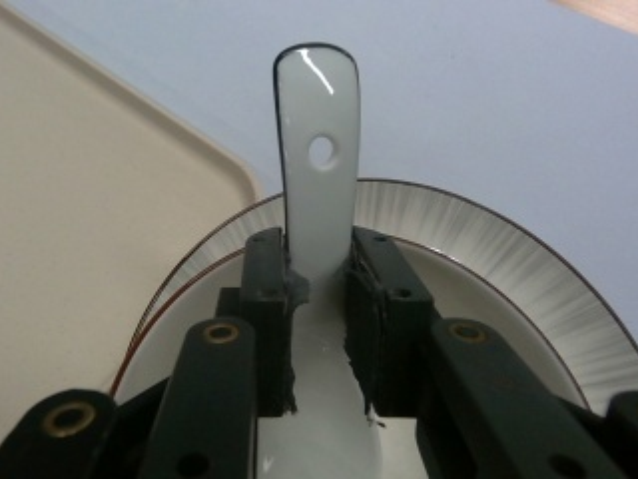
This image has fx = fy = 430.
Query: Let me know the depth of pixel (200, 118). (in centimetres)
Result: 23.7 cm or so.
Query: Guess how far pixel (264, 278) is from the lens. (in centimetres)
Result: 8.3 cm from the camera.
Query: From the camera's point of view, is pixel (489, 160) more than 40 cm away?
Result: No.
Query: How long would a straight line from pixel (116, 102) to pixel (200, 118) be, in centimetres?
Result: My estimate is 4.8 cm.
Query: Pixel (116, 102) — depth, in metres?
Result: Around 0.232 m.
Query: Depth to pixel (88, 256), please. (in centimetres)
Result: Roughly 19.0 cm.
